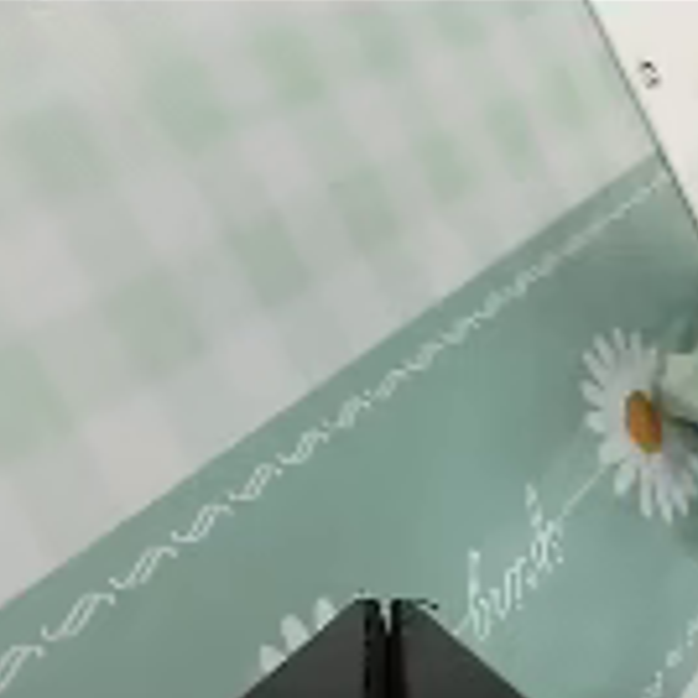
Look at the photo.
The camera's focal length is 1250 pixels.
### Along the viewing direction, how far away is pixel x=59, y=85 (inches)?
20.7 in

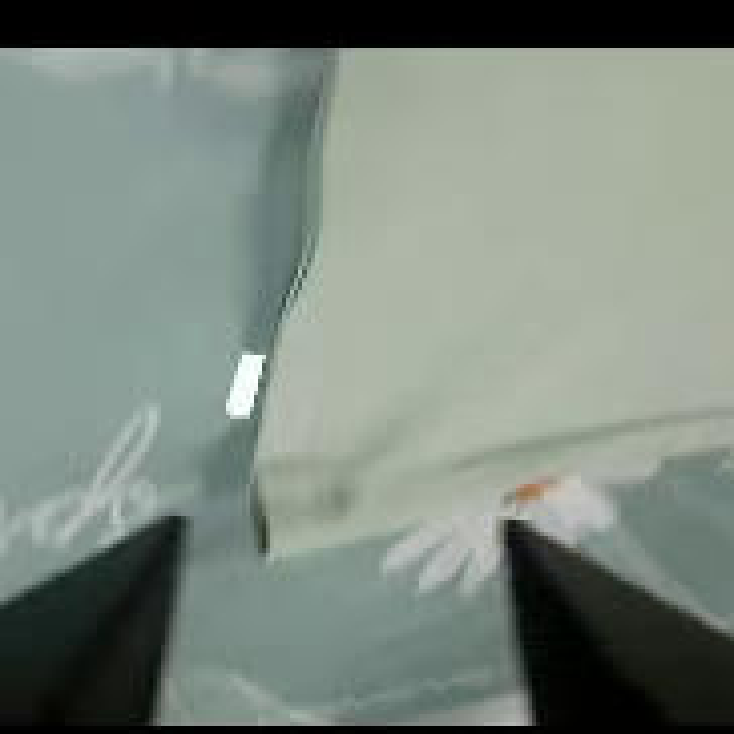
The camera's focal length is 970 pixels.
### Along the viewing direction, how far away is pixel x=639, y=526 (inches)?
14.4 in

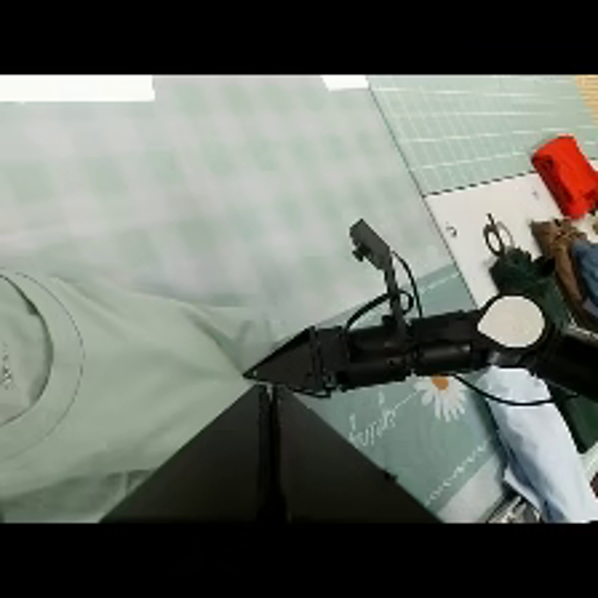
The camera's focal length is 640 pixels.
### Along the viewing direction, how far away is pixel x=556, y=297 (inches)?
46.6 in

